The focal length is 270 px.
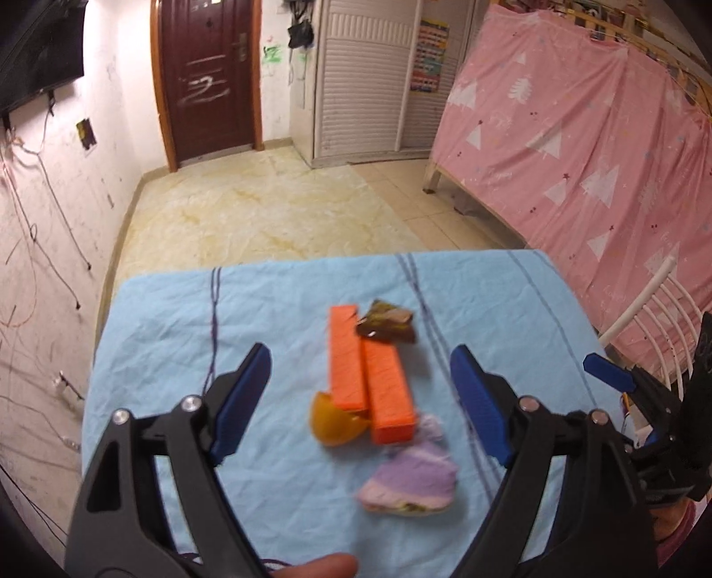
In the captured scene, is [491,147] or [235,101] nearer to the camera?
[491,147]

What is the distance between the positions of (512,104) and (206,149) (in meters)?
2.387

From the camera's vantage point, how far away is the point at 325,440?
158mm

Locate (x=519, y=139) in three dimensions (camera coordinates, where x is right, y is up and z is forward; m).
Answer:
(0.853, 0.758, 1.148)

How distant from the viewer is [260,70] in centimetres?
165.1

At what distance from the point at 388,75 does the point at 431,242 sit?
132.5 cm

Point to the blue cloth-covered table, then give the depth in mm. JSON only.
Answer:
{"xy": [169, 320], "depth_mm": 216}

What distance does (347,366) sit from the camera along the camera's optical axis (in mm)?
189

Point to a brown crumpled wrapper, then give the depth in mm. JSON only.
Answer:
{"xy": [386, 327], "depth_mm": 207}

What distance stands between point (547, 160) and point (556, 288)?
118.8 cm

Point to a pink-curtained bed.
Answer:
[579, 134]

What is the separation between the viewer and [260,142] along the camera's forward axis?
7.029 feet

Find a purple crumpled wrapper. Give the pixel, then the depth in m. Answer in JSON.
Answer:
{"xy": [412, 485], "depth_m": 0.124}

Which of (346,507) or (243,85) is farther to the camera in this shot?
(243,85)

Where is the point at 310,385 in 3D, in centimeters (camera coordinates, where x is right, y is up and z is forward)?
(-3.9, -8.2, 20.2)

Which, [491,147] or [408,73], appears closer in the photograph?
[491,147]

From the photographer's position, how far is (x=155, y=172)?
5.930 ft

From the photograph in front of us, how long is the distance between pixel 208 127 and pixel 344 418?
2.553 meters

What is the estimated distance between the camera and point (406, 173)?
2.099 m

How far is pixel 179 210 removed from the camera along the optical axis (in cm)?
153.3

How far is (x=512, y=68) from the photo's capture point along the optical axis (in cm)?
99.5
